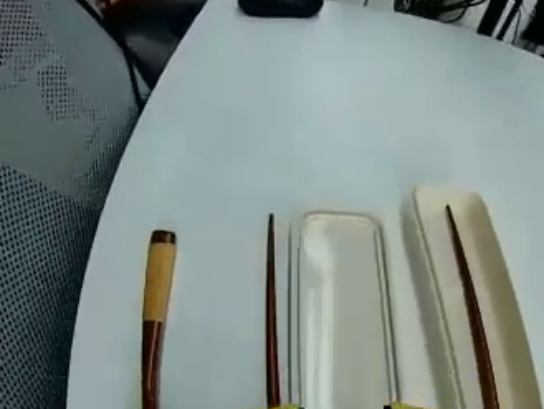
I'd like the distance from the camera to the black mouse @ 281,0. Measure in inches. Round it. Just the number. 14
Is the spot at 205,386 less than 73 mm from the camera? no
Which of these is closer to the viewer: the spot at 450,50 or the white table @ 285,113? white table @ 285,113
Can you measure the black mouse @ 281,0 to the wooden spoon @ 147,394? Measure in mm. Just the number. 404
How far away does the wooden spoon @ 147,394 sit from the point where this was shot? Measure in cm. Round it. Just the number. 15
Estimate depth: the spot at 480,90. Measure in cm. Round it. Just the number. 32
